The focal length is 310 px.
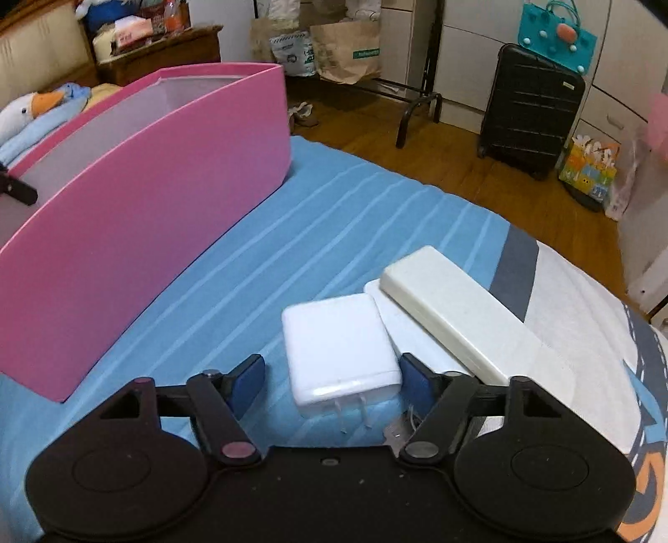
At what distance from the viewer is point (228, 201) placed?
22.2 centimetres

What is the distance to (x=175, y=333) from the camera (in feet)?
0.620

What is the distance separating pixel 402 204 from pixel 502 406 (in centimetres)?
22.1

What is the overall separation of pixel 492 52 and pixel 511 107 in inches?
12.00

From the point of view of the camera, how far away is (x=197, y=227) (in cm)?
20.8

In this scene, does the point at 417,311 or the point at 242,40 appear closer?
the point at 417,311

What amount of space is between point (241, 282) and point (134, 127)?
0.869 ft

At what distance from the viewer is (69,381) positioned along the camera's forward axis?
5.95 inches

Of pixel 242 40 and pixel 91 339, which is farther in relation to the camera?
pixel 242 40

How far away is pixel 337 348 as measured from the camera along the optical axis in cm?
13.3

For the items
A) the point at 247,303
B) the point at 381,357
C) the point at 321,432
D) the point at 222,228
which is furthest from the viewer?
the point at 222,228

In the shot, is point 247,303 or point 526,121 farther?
point 526,121

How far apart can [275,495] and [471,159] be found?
1374 mm

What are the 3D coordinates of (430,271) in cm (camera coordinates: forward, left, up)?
(18.8, -6.4, 1.3)

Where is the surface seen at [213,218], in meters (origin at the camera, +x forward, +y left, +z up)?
(0.218, 0.086, 0.055)

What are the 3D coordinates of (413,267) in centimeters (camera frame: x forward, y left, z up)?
(18.9, -5.3, 1.5)

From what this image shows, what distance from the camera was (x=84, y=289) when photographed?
0.143 meters

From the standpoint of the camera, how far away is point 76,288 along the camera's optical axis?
13.7 cm

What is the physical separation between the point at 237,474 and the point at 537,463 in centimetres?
6.0

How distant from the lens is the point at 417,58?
123.0 cm

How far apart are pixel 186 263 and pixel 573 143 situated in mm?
1515

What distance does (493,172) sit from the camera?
108.1 centimetres

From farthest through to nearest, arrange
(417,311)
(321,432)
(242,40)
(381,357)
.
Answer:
(242,40) > (417,311) > (321,432) > (381,357)
